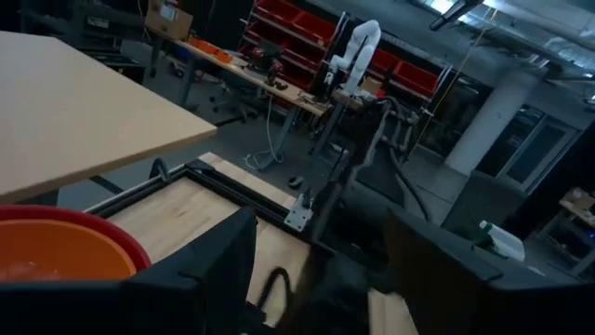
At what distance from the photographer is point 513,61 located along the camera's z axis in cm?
452.9

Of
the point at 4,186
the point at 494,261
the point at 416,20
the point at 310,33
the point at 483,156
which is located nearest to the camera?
the point at 494,261

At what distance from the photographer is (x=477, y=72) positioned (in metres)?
4.69

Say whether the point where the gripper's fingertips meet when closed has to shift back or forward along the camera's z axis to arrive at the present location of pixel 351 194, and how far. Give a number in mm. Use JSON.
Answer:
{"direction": "forward", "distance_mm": 168}

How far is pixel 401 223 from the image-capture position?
9.5cm

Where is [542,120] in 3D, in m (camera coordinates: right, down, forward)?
(3.810, -0.784, 4.675)

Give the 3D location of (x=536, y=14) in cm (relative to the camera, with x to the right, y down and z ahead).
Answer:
(281.2, -185.0, 353.4)

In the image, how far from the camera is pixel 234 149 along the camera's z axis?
3.06 meters

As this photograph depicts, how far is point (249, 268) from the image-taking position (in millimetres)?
95

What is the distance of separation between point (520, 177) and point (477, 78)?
70.87 inches

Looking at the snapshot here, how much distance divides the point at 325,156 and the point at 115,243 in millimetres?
3271

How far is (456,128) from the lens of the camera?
16.612ft

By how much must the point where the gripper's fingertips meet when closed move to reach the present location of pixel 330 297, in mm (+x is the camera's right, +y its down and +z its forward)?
(12, 73, 108)

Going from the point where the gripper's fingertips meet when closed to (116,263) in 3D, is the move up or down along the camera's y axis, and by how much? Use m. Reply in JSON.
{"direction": "down", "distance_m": 0.098}

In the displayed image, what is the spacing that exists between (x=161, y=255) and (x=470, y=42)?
5.25 metres

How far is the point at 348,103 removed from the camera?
2.68m

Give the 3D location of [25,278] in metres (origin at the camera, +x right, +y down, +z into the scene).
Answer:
(-0.313, 0.123, 0.340)

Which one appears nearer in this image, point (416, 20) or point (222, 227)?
point (222, 227)

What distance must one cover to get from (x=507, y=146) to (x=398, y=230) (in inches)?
231.58

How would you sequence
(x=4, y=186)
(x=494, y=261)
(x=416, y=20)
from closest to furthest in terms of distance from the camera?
(x=494, y=261) → (x=4, y=186) → (x=416, y=20)

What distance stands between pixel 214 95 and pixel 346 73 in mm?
2321

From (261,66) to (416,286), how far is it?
10.250 ft

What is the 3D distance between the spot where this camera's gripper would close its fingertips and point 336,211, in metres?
0.17

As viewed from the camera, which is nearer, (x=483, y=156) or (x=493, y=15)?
(x=493, y=15)

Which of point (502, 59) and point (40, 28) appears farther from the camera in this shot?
point (502, 59)

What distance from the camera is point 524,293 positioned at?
5.1 cm

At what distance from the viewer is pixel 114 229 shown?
399 mm
